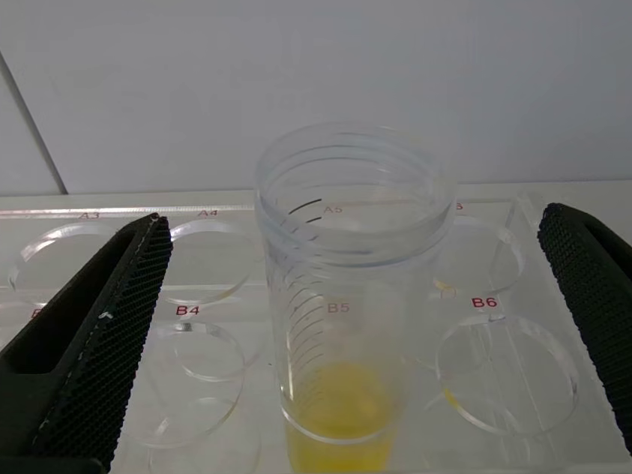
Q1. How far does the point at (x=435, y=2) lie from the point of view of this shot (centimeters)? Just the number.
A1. 20.7

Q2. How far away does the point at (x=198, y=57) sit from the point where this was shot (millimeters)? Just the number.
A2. 220

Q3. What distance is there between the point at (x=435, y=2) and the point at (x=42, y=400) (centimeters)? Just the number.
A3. 20.5

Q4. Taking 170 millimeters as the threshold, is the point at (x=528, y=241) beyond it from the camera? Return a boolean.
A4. True

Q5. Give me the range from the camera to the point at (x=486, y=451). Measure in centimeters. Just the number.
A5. 16.1

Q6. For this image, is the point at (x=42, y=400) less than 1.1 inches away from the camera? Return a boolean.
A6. False

